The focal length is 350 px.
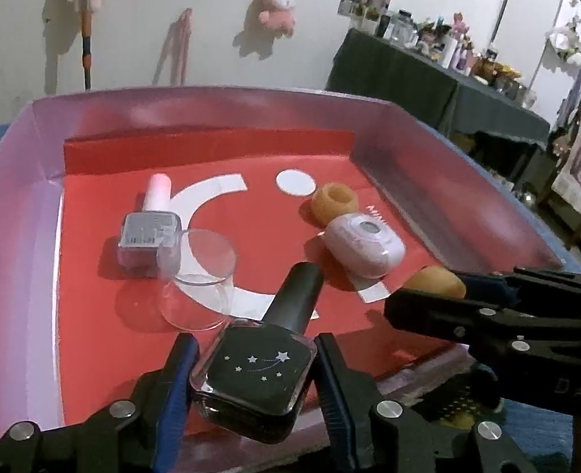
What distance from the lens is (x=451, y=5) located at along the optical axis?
155.8 cm

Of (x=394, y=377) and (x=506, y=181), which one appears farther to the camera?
(x=506, y=181)

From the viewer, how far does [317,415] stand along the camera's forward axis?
0.14 metres

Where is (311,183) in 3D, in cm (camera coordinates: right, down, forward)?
(1.8, -4.4, 28.6)

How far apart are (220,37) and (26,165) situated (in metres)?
1.32

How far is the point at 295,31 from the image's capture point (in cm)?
135.8

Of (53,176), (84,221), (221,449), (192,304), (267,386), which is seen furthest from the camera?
(53,176)

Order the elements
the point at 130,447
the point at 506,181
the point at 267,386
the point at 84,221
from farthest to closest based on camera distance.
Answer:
the point at 506,181
the point at 84,221
the point at 267,386
the point at 130,447

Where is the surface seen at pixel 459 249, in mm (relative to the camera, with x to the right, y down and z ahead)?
(142, 9, 267)

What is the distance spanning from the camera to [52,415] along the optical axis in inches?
4.18

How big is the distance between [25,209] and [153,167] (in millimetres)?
107

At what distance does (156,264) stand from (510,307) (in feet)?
0.63

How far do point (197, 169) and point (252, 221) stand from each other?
0.07m

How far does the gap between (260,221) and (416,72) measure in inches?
49.81

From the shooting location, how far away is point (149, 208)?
0.645 ft

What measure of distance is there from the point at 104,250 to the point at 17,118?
102 millimetres

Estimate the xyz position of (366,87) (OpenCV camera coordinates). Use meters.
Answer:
(0.354, -0.674, 1.441)

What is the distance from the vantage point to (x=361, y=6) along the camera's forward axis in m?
1.38

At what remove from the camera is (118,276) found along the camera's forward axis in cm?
17.3

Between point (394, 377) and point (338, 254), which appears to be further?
point (338, 254)

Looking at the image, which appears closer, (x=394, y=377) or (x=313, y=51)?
(x=394, y=377)

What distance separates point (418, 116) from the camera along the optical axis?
4.046 feet

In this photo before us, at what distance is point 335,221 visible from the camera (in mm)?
224
